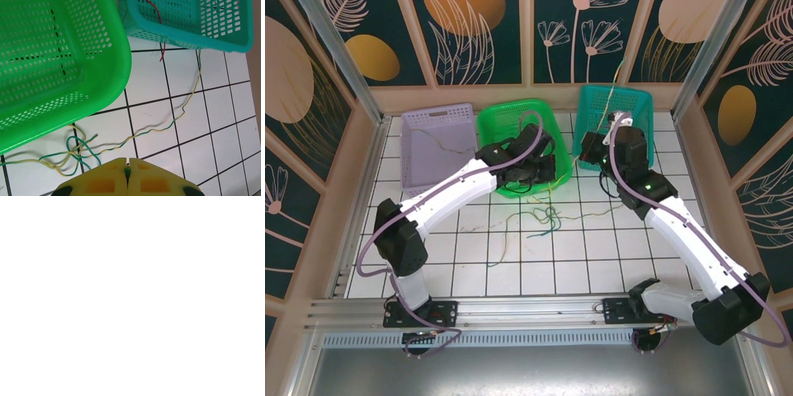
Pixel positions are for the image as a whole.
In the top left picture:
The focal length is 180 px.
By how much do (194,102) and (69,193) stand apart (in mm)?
380

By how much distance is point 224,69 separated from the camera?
0.46m

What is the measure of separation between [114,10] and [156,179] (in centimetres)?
20.2

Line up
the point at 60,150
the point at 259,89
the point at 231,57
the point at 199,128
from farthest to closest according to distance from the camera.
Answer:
the point at 259,89 → the point at 231,57 → the point at 199,128 → the point at 60,150

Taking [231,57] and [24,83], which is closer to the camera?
[24,83]

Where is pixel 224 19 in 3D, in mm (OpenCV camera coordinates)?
(197, -164, 380)

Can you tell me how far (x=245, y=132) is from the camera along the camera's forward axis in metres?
0.48

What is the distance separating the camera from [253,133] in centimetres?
49.6

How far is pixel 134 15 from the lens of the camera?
0.22 m

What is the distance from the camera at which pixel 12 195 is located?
23.1 centimetres

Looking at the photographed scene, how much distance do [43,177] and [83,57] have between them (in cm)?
18.8

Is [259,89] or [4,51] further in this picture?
[259,89]

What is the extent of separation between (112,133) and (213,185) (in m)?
0.28

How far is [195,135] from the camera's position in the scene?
0.39 m

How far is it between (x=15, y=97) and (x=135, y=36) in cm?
21.8

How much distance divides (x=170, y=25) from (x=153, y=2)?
0.190 feet

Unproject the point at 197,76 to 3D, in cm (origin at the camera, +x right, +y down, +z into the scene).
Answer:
(15.2, -4.8, 41.1)

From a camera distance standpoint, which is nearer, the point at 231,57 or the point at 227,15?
the point at 227,15

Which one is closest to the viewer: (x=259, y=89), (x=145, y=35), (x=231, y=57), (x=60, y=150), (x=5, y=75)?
(x=5, y=75)

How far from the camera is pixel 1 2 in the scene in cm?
24.2

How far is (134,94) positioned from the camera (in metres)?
0.33

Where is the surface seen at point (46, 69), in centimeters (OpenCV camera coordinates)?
(-12.5, -4.3, 26.2)

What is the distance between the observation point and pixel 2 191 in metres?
0.23
